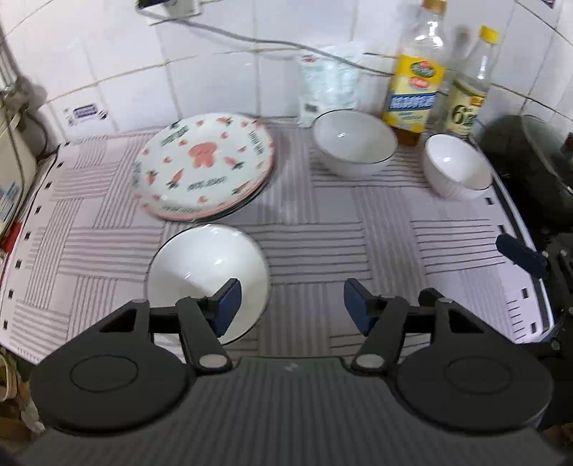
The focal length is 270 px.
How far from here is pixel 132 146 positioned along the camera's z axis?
0.42 meters

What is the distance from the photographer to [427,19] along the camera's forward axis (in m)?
0.26

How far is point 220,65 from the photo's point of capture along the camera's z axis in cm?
37.8

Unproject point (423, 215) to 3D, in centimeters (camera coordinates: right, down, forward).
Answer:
(19.1, -1.2, 35.0)

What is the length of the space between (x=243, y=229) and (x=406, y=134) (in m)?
0.32

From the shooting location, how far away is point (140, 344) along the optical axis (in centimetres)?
6.1

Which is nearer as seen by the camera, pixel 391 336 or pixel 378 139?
pixel 391 336

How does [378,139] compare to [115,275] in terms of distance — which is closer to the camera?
[115,275]

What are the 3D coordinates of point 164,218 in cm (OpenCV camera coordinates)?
(-14.3, -0.7, 28.6)

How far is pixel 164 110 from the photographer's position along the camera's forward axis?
435 millimetres

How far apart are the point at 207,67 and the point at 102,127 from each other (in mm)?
264

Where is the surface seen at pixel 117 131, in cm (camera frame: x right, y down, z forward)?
(-35.6, -19.3, 45.0)

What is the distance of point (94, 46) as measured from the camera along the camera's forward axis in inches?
11.43

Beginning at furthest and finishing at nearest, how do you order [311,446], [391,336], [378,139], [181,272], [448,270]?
1. [378,139]
2. [448,270]
3. [181,272]
4. [391,336]
5. [311,446]

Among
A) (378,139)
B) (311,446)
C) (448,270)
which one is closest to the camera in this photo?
(311,446)

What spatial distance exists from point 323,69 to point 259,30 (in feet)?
0.39

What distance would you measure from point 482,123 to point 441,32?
31.0 cm

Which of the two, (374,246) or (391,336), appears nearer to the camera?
(391,336)

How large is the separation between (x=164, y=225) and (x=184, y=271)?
104mm

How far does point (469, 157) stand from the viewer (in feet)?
1.18

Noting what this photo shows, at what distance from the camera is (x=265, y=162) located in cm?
33.6

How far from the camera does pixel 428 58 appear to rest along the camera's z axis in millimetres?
299

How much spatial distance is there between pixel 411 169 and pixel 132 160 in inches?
18.62
